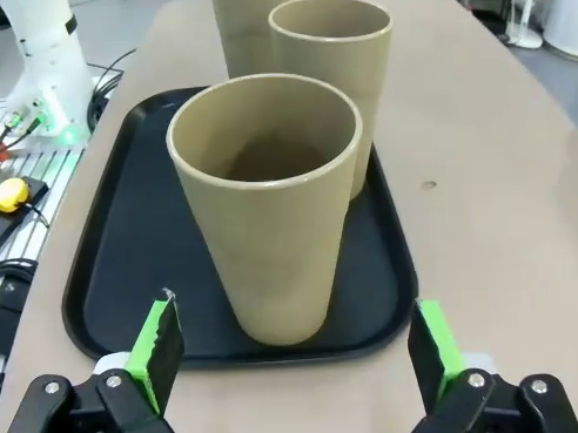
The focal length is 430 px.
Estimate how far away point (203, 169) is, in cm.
22.2
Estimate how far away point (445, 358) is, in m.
0.10
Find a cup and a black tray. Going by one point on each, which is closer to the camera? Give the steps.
Cup: pixel (263, 147), depth ≈ 24.0 cm
Black tray: pixel (143, 244), depth ≈ 33.9 cm
Comparison: 24.0 < 33.9
Closer: cup
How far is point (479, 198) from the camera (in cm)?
36.4
